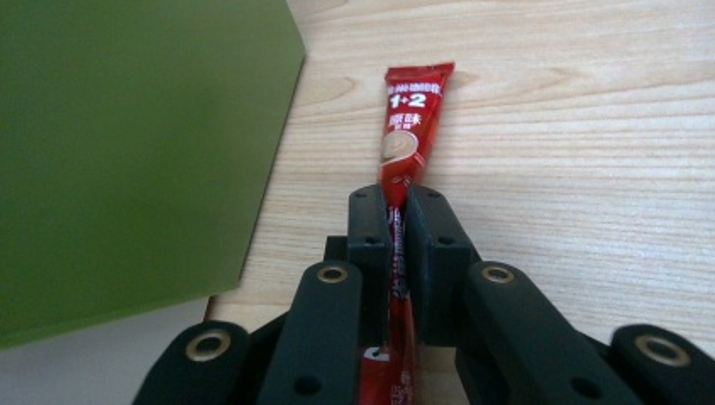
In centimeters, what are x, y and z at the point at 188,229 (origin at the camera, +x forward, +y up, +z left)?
(10.2, -0.8, 4.7)

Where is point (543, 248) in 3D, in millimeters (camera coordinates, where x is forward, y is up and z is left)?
(110, -14, -56)

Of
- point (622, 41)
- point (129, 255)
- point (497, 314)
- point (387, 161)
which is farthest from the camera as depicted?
point (622, 41)

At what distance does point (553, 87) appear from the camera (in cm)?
13.8

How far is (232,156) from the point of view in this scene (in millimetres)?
121

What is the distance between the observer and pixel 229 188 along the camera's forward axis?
12.0 cm

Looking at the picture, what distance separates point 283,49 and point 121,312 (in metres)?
0.118

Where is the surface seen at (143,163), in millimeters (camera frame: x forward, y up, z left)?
(87, 9, 51)

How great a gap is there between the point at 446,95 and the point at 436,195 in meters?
0.069

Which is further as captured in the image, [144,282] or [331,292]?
[144,282]

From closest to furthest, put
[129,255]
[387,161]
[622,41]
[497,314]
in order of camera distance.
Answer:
[497,314] → [129,255] → [387,161] → [622,41]

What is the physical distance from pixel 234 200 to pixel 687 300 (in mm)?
132

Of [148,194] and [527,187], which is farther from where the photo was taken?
[527,187]

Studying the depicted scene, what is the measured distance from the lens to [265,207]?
141mm

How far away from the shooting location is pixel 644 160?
0.116m

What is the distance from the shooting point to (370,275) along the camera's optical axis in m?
0.077

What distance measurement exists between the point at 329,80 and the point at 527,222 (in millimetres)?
106

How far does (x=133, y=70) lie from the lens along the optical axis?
3.29 inches

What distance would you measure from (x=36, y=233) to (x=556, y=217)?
0.128m

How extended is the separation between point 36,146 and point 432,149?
0.353 ft

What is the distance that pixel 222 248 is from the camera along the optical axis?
4.60 inches

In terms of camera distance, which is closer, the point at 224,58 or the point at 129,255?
the point at 129,255

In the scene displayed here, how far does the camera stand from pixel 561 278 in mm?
104
